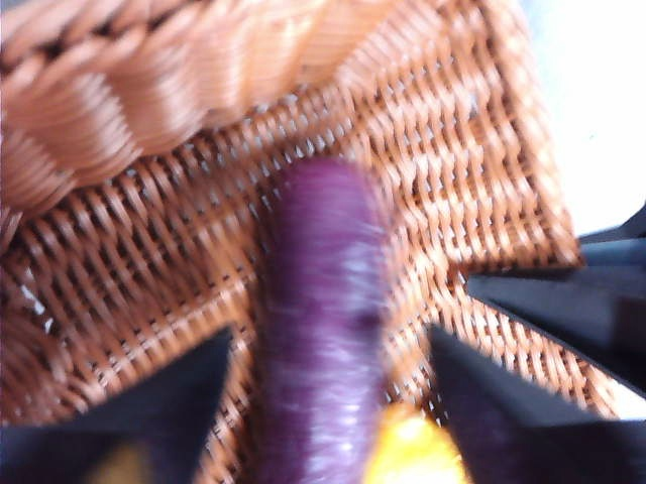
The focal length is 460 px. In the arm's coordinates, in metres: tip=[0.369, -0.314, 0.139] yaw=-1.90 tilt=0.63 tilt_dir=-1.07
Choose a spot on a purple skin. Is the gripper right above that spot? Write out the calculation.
Purple skin: pixel (321, 363)
Where the gripper would land: (330, 335)
Error right in the image ≈ -0.004 m
Error up in the image ≈ -0.007 m
Image right, in the arm's axes = (cos(yaw), sin(yaw)) = (cos(-1.90), sin(-1.90)) = (-0.323, -0.946)
Image up, in the arm's axes = (-sin(yaw), cos(yaw)) = (0.946, -0.323)
Move = error right × image right + error up × image up = -0.004 × (-0.323, -0.946) + (-0.007) × (0.946, -0.323) = (-0.005, 0.006) m
Goal = tip + move = (0.369, -0.314) + (-0.005, 0.006) = (0.364, -0.308) m
Distance to move = √((-0.005)² + 0.006²) = 0.008 m
Lined up (within 0.02 m)? 0.008 < 0.02, so yes
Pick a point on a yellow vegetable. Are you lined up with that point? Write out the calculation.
Yellow vegetable: pixel (396, 461)
Where the gripper would land: (330, 335)
Error right in the image ≈ -0.007 m (as if seen from straight overhead; perspective puts the point's pixel right of the landing spot)
Error up in the image ≈ -0.019 m
Image right, in the arm's axes = (cos(yaw), sin(yaw)) = (cos(-1.90), sin(-1.90)) = (-0.323, -0.946)
Image up, in the arm's axes = (-sin(yaw), cos(yaw)) = (0.946, -0.323)
Move = error right × image right + error up × image up = -0.007 × (-0.323, -0.946) + (-0.019) × (0.946, -0.323) = (-0.016, 0.013) m
Goal = tip + move = (0.369, -0.314) + (-0.016, 0.013) = (0.353, -0.301) m
Distance to move = √((-0.016)² + 0.013²) = 0.021 m
Lined up (within 0.02 m)? 0.021 ≥ 0.02, so no
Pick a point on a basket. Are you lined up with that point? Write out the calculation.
Basket: pixel (157, 116)
Where the gripper would land: (330, 335)
Error right in the image ≈ -0.044 m
Error up in the image ≈ 0.071 m
Image right, in the arm's axes = (cos(yaw), sin(yaw)) = (cos(-1.90), sin(-1.90)) = (-0.323, -0.946)
Image up, in the arm's axes = (-sin(yaw), cos(yaw)) = (0.946, -0.323)
Move = error right × image right + error up × image up = -0.044 × (-0.323, -0.946) + 0.071 × (0.946, -0.323) = (0.081, 0.019) m
Goal = tip + move = (0.369, -0.314) + (0.081, 0.019) = (0.450, -0.295) m
Distance to move = √(0.081² + 0.019²) = 0.083 m
Lined up (within 0.02 m)? 0.083 ≥ 0.02, so no
